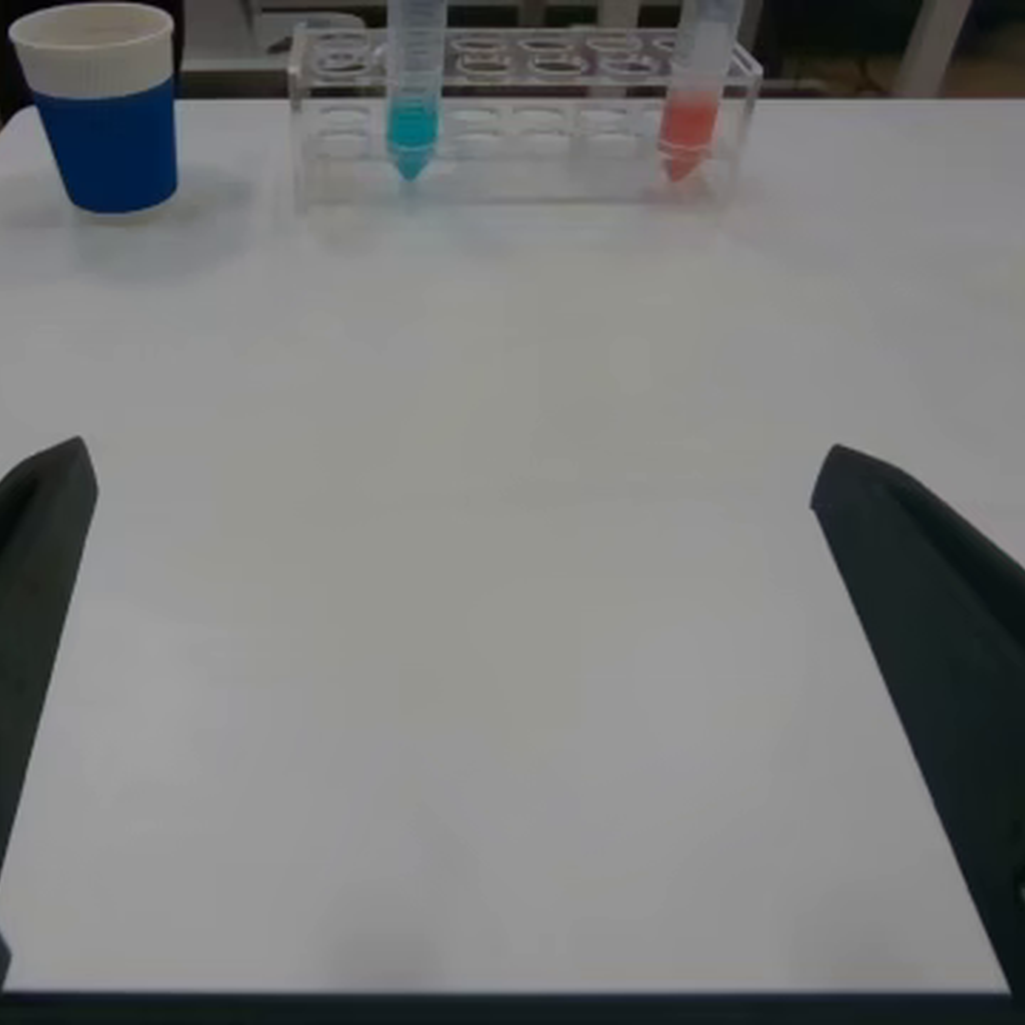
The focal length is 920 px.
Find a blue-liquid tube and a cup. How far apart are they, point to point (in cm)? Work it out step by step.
Blue-liquid tube: pixel (408, 152), depth ≈ 48.3 cm
Cup: pixel (118, 103), depth ≈ 43.8 cm
Gap across the image ≈ 14.0 cm
Depth gap = 48.3 - 43.8 = 4.5 cm
Straight-line distance = sqrt(gap across the image^2 + depth gap^2) = sqrt(14.0^2 + 4.5^2) = 14.7 cm
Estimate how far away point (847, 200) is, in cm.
51.1
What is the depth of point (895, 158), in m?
0.555
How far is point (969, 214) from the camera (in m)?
0.500
